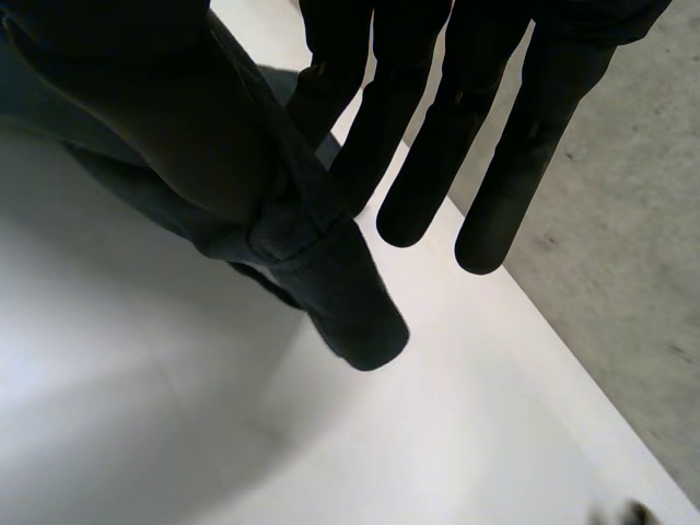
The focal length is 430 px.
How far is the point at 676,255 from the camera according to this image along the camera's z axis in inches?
20.88

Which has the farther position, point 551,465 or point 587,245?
point 587,245

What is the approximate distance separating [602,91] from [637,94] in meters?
0.040

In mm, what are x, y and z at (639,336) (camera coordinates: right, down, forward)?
(391, 103, 569)

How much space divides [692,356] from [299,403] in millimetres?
538

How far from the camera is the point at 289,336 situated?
295 millimetres

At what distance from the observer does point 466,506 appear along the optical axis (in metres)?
0.301

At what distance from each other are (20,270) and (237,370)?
0.405 feet

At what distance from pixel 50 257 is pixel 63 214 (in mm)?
30

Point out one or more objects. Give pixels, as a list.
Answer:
- hem (160, 201)

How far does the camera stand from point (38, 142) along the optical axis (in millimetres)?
259

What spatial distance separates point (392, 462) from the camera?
28.4 centimetres

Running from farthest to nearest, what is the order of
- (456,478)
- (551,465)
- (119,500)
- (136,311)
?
(551,465) → (456,478) → (136,311) → (119,500)

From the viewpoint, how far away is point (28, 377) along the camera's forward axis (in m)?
0.193

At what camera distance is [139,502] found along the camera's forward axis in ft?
0.628

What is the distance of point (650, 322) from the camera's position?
0.559 metres

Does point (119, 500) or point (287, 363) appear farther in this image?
point (287, 363)

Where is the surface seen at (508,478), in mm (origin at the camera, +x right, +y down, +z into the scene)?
(132, 179, 349)
